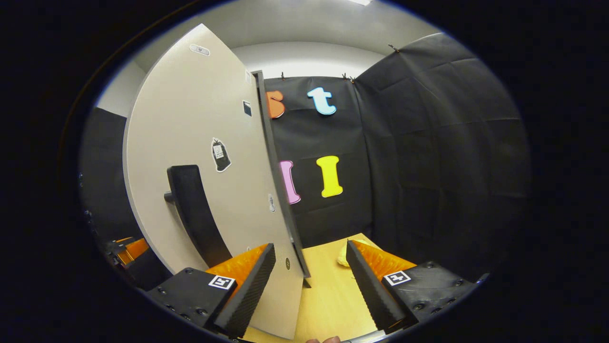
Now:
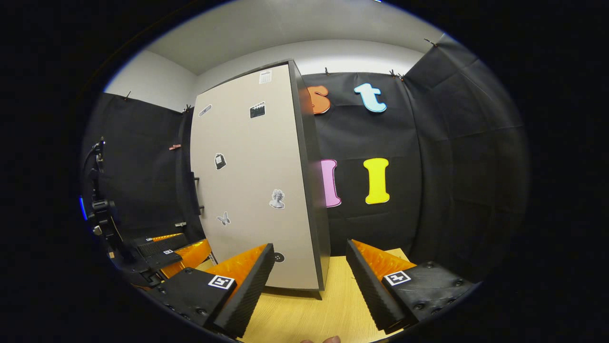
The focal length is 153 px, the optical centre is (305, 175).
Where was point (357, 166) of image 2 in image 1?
[311, 164]
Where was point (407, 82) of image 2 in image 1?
[357, 85]
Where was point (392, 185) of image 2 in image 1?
[344, 178]
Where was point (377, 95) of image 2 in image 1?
[328, 98]
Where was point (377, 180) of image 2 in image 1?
[330, 176]
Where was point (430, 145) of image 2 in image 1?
[376, 142]
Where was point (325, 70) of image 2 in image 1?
[281, 75]
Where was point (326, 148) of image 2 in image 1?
[282, 150]
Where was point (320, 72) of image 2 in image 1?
[277, 77]
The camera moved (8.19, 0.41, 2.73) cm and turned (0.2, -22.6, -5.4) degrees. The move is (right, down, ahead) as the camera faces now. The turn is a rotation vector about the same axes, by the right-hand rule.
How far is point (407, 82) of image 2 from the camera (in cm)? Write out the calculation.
Same point in image 1: (357, 85)
Lens distortion: too large to triangulate
Depth by eye ≈ 49.4 cm
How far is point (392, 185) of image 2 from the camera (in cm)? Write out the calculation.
Same point in image 1: (344, 178)
Lens distortion: too large to triangulate
Depth by eye ≈ 57.1 cm
